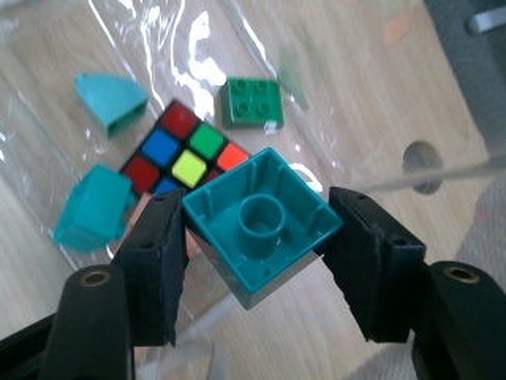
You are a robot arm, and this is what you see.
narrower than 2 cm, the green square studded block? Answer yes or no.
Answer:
No
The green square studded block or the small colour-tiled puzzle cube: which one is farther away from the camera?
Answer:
That would be the green square studded block.
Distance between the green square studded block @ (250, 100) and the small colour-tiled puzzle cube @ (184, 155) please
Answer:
About 8.3 cm, straight-line.
